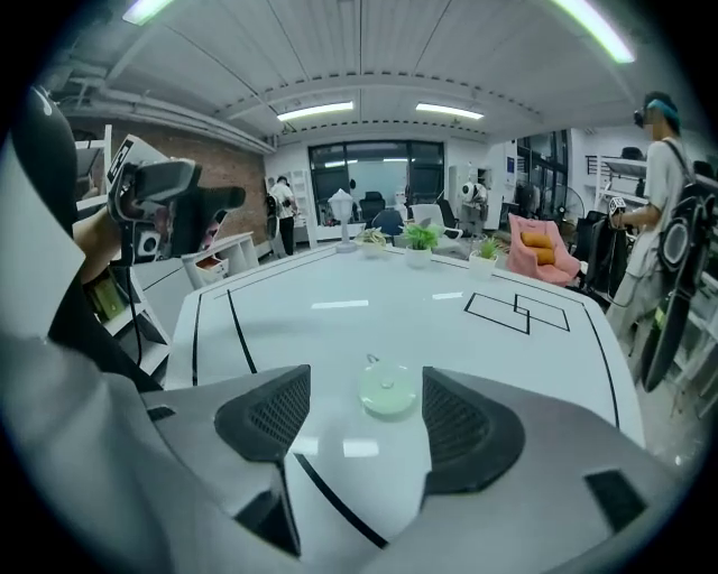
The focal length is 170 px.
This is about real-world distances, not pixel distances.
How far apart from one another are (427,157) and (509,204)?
9.138 ft

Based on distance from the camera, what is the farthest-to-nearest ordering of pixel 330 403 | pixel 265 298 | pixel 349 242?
pixel 349 242, pixel 265 298, pixel 330 403

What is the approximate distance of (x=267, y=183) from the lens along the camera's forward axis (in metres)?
3.462

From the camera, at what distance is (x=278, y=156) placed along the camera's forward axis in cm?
335.5

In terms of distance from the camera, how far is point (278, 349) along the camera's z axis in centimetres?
19.4

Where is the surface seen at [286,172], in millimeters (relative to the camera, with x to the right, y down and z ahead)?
(-1846, -2834, 3539)

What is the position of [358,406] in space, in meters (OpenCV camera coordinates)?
(-0.002, 0.106, 0.130)

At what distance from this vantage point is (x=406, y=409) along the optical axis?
12.3 cm

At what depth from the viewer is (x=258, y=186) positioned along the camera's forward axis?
3315mm

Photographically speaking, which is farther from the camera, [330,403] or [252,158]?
[252,158]

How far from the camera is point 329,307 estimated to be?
0.889 feet

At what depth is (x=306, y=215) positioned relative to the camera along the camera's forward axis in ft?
12.667

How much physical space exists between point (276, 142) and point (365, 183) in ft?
8.041

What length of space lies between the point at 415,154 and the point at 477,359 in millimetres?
5044

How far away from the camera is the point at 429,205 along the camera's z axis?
2.040 m

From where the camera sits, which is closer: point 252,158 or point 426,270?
point 426,270

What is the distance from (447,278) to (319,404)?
12.28 inches

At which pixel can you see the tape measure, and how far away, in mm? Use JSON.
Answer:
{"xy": [388, 391], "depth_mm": 140}
